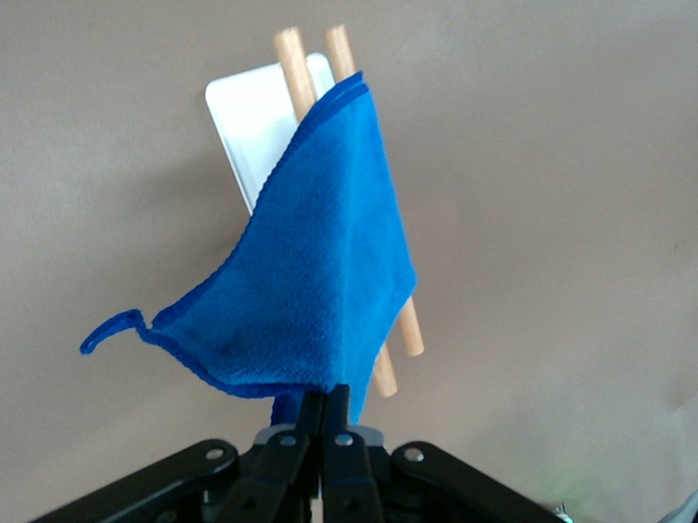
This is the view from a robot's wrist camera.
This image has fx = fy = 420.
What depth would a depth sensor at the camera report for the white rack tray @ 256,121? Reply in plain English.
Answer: Looking through the camera, the white rack tray @ 256,121 is about 0.339 m away.
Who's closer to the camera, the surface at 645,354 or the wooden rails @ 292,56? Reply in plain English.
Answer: Comparing the surface at 645,354 and the wooden rails @ 292,56, the smaller distance from the camera belongs to the wooden rails @ 292,56.
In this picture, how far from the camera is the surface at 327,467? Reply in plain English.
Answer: The camera sees the surface at 327,467 at a depth of 0.102 m.
